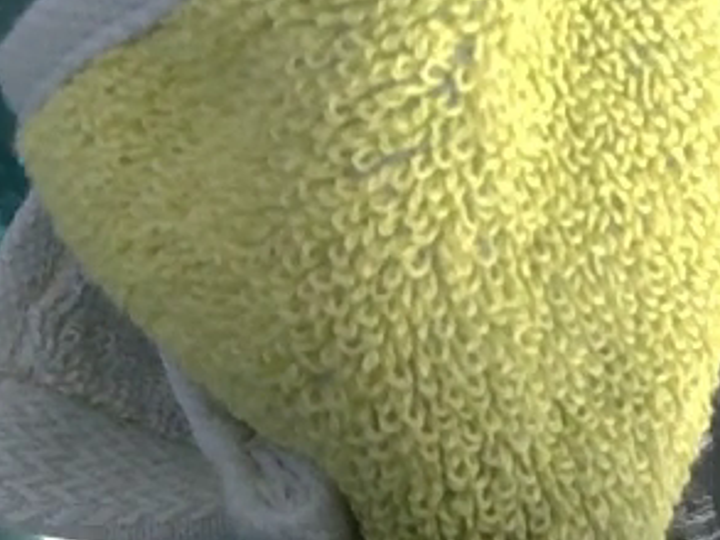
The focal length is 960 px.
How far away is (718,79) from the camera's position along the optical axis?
0.277ft

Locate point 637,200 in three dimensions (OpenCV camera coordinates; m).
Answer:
(0.024, -0.006, 0.081)

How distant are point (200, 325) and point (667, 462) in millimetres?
42

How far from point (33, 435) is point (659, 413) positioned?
0.072m

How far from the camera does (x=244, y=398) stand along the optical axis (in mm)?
81

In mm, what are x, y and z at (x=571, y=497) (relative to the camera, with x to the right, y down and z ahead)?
(18, 19, 77)

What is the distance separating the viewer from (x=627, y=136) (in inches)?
3.21

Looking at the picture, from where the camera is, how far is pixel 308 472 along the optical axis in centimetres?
8.1

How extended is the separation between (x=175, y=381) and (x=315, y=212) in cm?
2.6

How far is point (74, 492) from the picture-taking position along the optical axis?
11.5cm

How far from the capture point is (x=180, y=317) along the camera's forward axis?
82mm

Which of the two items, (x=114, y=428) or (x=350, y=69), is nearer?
(x=350, y=69)

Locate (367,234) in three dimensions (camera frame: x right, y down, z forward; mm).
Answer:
(1, -3, 73)

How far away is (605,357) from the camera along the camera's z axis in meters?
0.080

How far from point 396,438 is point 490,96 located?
28mm

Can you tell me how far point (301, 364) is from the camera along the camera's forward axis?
0.250 feet

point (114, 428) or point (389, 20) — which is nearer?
point (389, 20)

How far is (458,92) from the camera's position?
0.244 ft

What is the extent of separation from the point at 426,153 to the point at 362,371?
0.018 m

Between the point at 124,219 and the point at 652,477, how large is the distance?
1.97 inches
